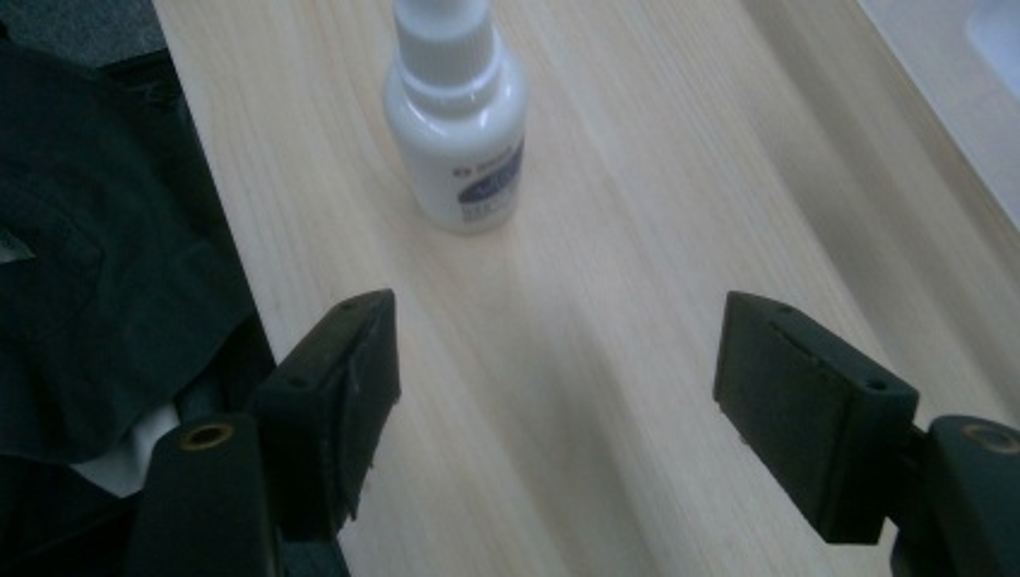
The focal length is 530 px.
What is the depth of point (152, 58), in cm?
34.6
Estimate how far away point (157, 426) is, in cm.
20.9
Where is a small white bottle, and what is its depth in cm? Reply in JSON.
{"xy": [455, 94], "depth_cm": 10.2}
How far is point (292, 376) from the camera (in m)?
0.069
